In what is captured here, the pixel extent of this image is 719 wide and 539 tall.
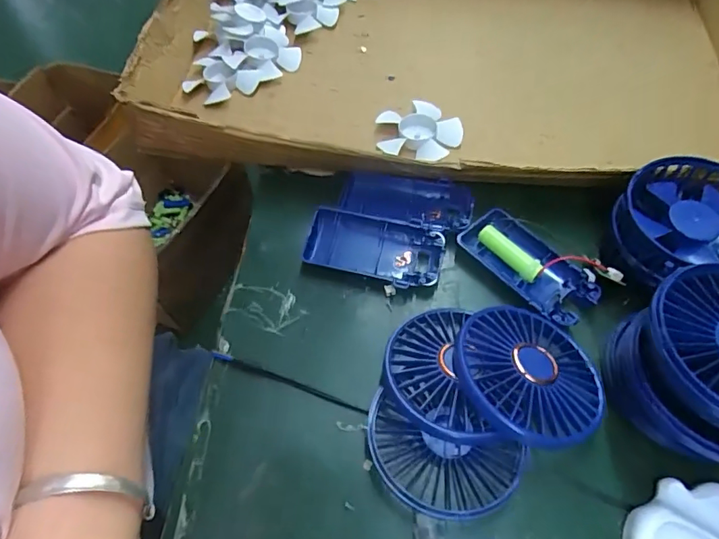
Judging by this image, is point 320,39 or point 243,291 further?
point 320,39

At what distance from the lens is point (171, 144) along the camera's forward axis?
1.295 ft

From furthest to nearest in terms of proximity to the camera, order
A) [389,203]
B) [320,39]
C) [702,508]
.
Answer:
[320,39], [389,203], [702,508]

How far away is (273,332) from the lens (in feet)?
1.064

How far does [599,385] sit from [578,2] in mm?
450

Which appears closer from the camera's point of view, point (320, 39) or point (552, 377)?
point (552, 377)

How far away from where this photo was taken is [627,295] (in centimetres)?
31.8

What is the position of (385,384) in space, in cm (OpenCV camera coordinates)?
(1.5, 6.6, 28.7)

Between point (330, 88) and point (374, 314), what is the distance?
0.229 meters

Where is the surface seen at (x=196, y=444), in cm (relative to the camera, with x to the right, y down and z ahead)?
(-9.2, 9.9, 28.7)

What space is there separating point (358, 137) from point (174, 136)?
0.489ft

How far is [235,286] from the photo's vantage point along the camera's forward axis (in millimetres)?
346

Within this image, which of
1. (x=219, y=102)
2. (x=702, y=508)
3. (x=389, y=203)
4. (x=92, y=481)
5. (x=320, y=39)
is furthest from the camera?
(x=320, y=39)

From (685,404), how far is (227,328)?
0.875 ft

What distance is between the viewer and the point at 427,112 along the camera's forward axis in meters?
0.412

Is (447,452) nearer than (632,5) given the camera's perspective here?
Yes

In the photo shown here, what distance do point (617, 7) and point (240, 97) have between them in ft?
1.368

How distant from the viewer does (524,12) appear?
53.3 centimetres

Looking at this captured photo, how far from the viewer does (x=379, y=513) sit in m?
0.267

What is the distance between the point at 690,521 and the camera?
24.7 centimetres

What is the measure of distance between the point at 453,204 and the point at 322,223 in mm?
102

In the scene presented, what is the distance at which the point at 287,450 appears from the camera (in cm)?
28.4

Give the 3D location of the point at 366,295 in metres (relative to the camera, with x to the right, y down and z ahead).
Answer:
(0.005, 0.018, 0.340)
